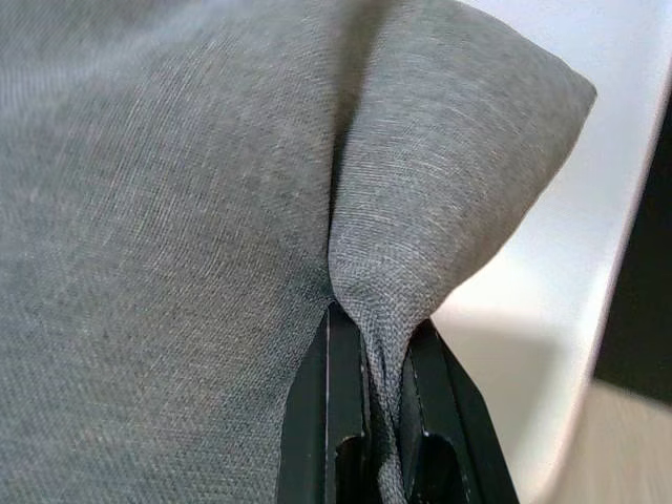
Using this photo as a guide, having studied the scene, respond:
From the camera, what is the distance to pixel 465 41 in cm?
12.2

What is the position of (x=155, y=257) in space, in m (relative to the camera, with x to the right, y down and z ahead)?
(-0.039, 0.002, 0.091)

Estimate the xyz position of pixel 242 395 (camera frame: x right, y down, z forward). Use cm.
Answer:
(-2.0, 3.1, 8.9)

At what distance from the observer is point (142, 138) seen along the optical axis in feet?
0.313

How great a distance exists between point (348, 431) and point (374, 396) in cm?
1.3

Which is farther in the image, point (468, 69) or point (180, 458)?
point (468, 69)

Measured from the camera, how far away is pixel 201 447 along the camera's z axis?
0.083m

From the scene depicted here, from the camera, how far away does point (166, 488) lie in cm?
7.9

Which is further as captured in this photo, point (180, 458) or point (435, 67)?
point (435, 67)

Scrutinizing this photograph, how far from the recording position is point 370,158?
0.103m

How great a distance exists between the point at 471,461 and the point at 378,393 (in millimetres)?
20

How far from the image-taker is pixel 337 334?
8.3 centimetres

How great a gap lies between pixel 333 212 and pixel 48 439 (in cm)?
7.3

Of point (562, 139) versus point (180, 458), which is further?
point (562, 139)

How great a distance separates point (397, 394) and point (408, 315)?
0.015 meters

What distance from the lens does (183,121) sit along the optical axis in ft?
0.325

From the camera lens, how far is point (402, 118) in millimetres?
107

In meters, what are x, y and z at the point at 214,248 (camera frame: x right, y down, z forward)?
(-0.027, 0.000, 0.096)

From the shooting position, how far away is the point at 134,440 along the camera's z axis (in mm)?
80

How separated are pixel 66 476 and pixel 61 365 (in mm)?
20

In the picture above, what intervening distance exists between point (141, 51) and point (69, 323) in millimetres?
68
